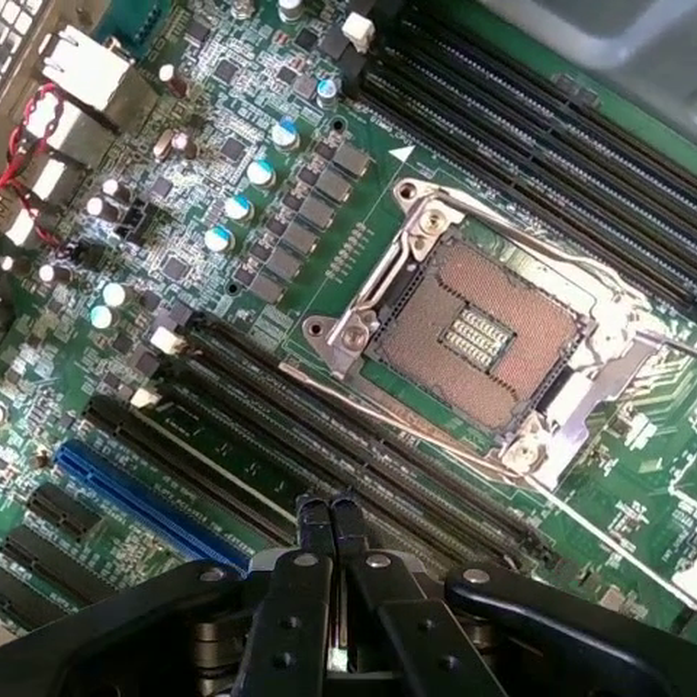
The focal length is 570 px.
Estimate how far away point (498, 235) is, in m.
0.19
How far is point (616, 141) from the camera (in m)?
0.18
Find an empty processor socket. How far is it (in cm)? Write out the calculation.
Location: (478, 327)
Edge pixels: (402, 288), (549, 384)
Size in the image = sqrt((549 - 402)**2 + (384 - 288)**2) = 176 px
Actual size ~ 5.9 cm
Distance from the camera = focal length * actual size / size in the image = 570 * 5.9 / 176 = 19.1 cm
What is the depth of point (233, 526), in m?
0.21
